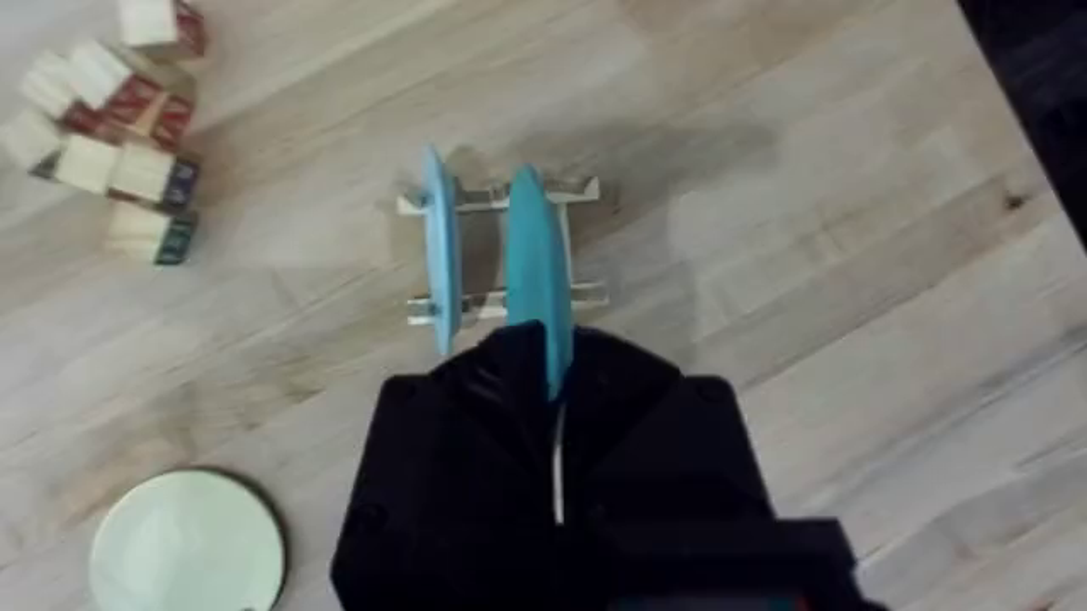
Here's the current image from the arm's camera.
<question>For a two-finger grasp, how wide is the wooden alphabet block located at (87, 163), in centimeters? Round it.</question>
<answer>about 3 centimetres</answer>
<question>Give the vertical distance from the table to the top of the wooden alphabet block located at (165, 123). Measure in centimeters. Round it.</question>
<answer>about 3 centimetres</answer>
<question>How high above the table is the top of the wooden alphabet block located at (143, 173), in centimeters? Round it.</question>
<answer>about 3 centimetres</answer>
